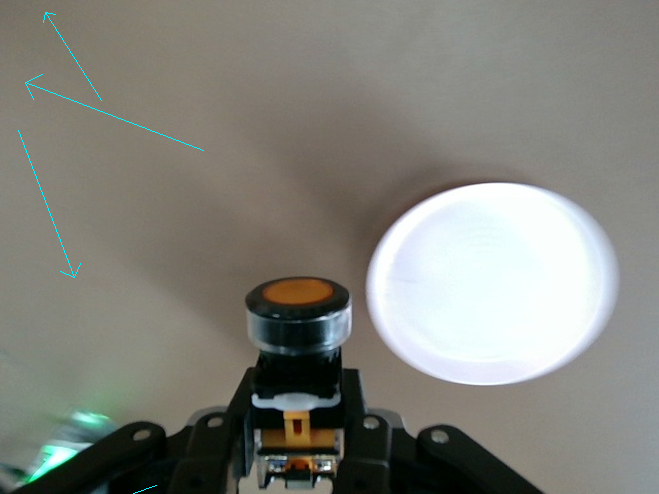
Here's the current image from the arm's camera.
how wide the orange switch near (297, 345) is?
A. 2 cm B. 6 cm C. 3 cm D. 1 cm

C. 3 cm

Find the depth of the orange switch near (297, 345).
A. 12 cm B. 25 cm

A. 12 cm

